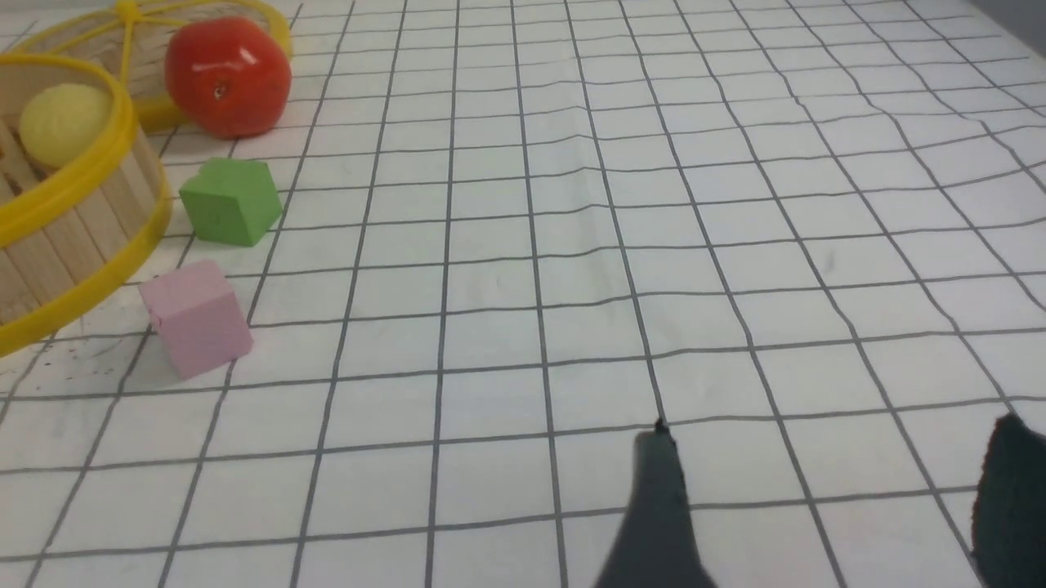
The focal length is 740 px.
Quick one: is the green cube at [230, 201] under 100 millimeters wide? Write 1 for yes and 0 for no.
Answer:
1
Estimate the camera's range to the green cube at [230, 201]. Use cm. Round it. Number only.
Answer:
40
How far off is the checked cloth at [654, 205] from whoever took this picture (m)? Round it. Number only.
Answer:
0.44
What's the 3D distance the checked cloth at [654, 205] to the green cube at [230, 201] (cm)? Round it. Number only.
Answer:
24
